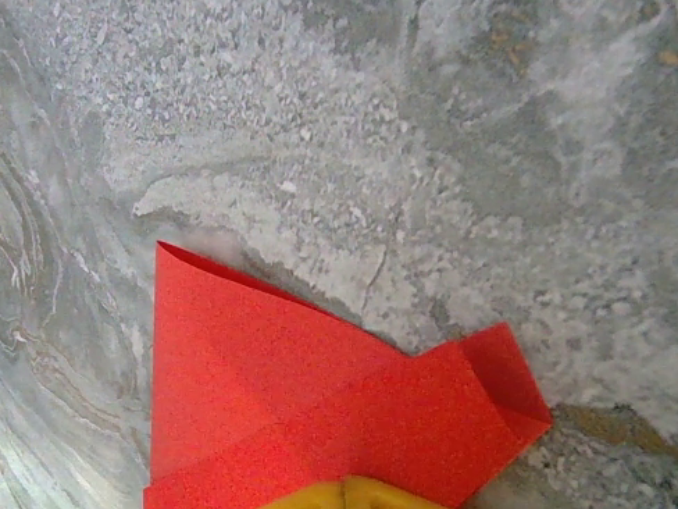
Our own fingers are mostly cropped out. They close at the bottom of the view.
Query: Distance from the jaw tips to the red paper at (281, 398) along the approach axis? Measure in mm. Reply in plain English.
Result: For the fingertips to be even with the red paper at (281, 398), the arm must advance 13 mm.
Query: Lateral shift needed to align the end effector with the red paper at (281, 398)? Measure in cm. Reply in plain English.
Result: The off-center distance of the red paper at (281, 398) from the gripper centerline is 1.2 cm to the left.
